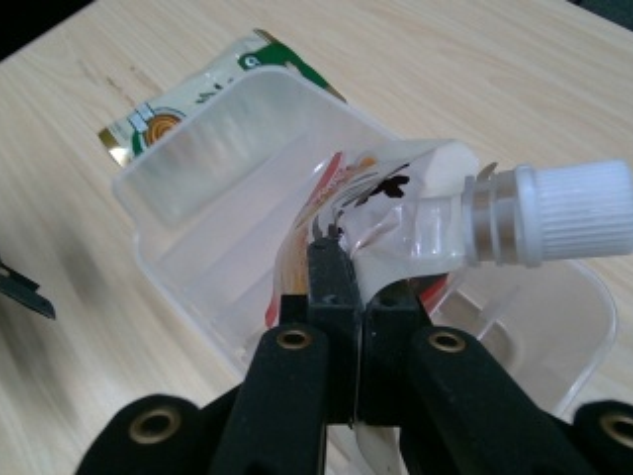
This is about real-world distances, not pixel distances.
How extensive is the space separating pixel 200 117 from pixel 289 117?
0.059 m

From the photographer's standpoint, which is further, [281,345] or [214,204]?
[214,204]

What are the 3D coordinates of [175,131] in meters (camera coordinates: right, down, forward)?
(-0.082, -0.061, 0.245)

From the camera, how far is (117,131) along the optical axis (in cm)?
36.4

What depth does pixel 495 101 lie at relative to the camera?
34.3 centimetres

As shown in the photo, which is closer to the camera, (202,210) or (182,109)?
(202,210)

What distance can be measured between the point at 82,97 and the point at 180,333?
10.00 inches

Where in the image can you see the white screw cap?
(574,212)

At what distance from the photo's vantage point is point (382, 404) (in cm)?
7.7

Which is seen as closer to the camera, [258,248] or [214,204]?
[258,248]

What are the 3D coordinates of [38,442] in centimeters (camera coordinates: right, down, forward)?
(-17.9, 13.2, 26.9)

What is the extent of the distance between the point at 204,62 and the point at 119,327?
0.814ft

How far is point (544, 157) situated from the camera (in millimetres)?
319

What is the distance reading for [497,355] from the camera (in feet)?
0.862

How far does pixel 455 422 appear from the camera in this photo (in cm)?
5.4

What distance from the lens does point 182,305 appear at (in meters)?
0.244

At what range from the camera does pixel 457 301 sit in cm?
27.7

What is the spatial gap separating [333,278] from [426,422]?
3.2cm
